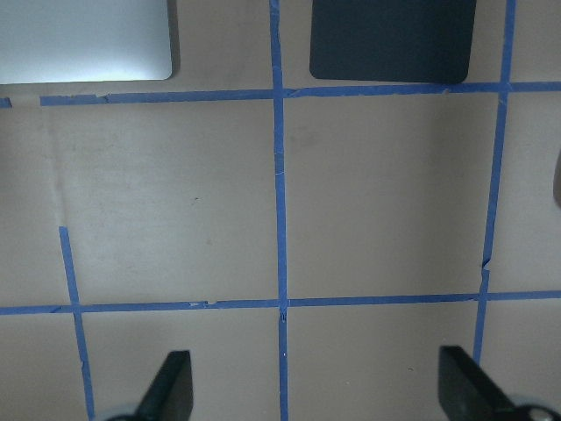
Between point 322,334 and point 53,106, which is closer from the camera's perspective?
point 53,106

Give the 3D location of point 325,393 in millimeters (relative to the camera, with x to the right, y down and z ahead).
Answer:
(51, 236, 514)

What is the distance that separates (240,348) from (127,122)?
0.29 meters

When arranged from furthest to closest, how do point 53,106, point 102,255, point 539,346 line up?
point 539,346 → point 102,255 → point 53,106

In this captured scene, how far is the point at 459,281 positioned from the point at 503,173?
0.443ft

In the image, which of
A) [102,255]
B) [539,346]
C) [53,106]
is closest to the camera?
[53,106]

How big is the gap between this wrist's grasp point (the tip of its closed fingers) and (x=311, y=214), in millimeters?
305

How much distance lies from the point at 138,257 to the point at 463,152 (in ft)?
1.26

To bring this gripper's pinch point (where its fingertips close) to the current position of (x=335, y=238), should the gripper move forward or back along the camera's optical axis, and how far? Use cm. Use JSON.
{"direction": "forward", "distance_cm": 30.7}

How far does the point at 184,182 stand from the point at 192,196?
0.02 meters

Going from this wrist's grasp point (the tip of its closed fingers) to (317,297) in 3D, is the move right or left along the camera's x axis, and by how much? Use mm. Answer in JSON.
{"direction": "right", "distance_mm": 27}

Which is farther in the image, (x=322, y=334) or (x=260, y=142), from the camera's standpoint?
(x=322, y=334)

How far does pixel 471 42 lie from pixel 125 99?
1.199 feet

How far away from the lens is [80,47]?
0.41 m

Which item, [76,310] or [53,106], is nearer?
[53,106]

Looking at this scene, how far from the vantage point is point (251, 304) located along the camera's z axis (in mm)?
485

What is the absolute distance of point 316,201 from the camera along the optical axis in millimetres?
456

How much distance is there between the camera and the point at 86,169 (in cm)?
44.5

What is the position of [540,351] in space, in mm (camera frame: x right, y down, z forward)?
(319, 180, 504)

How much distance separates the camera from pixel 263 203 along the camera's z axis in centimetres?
45.6

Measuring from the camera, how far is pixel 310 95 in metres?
0.43

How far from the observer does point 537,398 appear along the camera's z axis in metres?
0.52

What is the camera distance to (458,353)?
13.7 centimetres

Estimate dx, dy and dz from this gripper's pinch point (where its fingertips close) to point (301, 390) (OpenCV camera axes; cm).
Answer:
(0.9, 17.2, 35.3)

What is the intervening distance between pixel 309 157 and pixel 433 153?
0.14m

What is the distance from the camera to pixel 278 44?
1.368 ft

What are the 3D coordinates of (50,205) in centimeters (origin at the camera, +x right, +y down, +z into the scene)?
(-26.5, -0.2, 45.4)
